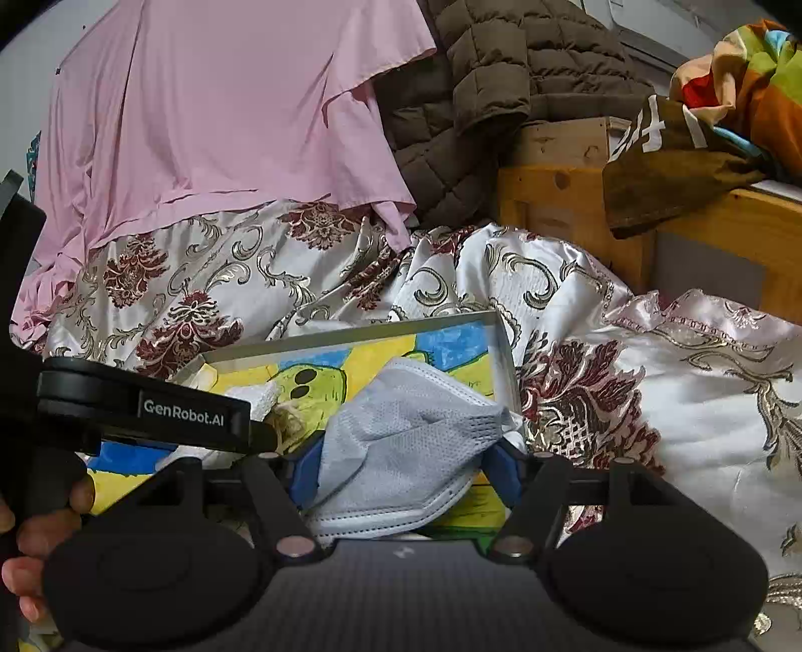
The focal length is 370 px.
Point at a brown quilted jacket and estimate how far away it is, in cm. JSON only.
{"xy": [502, 75], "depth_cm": 40.3}
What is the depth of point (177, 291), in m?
0.492
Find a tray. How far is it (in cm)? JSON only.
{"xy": [351, 334], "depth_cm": 36.8}
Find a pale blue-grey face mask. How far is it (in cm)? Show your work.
Pixel: (406, 447)
Endpoints: (330, 417), (454, 504)
Size in pixels = √((454 − 330)² + (504 − 417)²) = 151 px
Real size ≈ 5.4 cm
Distance from the camera = focal length × real size ÷ size in pixels = 370 × 5.4 ÷ 151 = 13.2 cm
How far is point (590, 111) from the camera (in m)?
0.453
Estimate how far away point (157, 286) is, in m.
0.502
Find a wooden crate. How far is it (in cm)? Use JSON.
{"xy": [562, 201], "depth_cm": 41.7}
